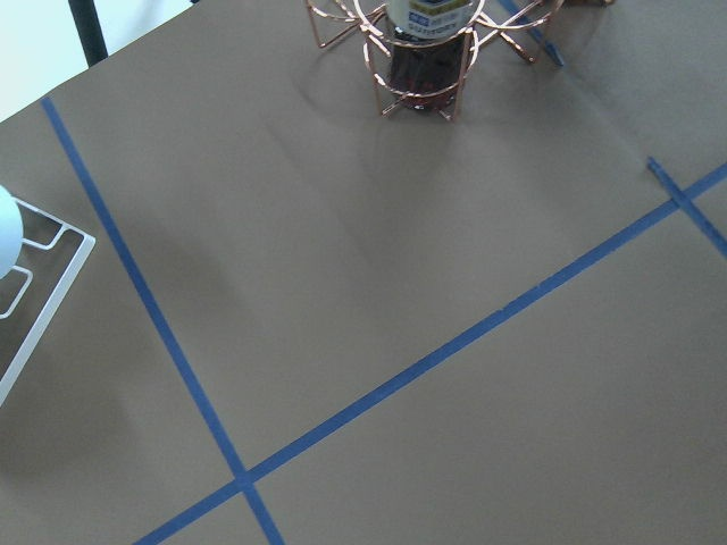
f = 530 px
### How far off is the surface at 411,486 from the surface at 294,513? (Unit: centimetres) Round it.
Straight line: 10 cm.

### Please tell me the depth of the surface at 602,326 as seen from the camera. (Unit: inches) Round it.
About 16 in from the camera.

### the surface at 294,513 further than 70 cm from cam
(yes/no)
no

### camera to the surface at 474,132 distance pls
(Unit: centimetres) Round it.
Depth: 43 cm.

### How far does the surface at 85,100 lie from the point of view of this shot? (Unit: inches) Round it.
About 18 in from the camera.

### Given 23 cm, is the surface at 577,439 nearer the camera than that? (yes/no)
no

